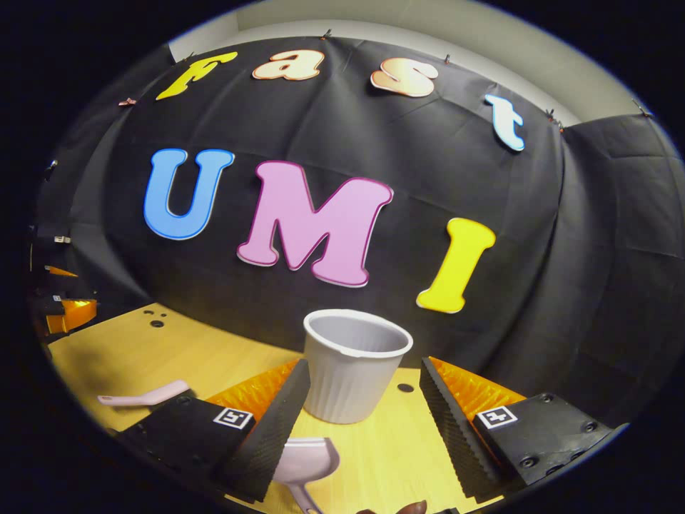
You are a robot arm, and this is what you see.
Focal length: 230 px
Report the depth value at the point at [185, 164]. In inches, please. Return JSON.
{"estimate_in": 21}
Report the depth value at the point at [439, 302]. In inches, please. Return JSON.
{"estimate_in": 26}
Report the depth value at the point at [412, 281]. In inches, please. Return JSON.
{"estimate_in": 26}
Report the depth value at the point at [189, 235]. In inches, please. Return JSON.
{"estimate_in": 23}
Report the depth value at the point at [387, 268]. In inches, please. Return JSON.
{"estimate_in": 25}
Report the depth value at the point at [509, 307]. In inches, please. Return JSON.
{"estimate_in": 27}
